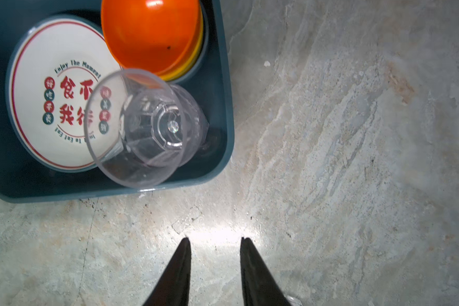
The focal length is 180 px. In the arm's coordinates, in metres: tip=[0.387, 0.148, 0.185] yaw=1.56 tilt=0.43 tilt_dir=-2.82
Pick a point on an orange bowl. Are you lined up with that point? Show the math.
Orange bowl: pixel (151, 24)
Spot straight below the gripper: (230, 174)
Gap right in the image ≈ -0.091 m
Gap up in the image ≈ 0.180 m
Image right, in the arm's axes = (cos(yaw), sin(yaw)) = (cos(1.56), sin(1.56)) = (0.011, 1.000)
Image up, in the arm's axes = (-sin(yaw), cos(yaw)) = (-1.000, 0.011)
Move = gap right × image right + gap up × image up = -0.091 × (0.011, 1.000) + 0.180 × (-1.000, 0.011) = (-0.181, -0.089) m
Goal = tip + move = (0.387, 0.148) + (-0.181, -0.089) = (0.206, 0.059) m
Distance to move = √((-0.181)² + (-0.089)²) = 0.202 m
Lined up (within 0.02 m)? 0.202 ≥ 0.02, so no
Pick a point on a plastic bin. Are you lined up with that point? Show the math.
Plastic bin: pixel (13, 13)
Spot straight below the gripper: (230, 174)
Gap right in the image ≈ -0.286 m
Gap up in the image ≈ 0.208 m
Image right, in the arm's axes = (cos(yaw), sin(yaw)) = (cos(1.56), sin(1.56)) = (0.011, 1.000)
Image up, in the arm's axes = (-sin(yaw), cos(yaw)) = (-1.000, 0.011)
Move = gap right × image right + gap up × image up = -0.286 × (0.011, 1.000) + 0.208 × (-1.000, 0.011) = (-0.211, -0.284) m
Goal = tip + move = (0.387, 0.148) + (-0.211, -0.284) = (0.176, -0.136) m
Distance to move = √((-0.211)² + (-0.284)²) = 0.354 m
Lined up (within 0.02 m)? 0.354 ≥ 0.02, so no
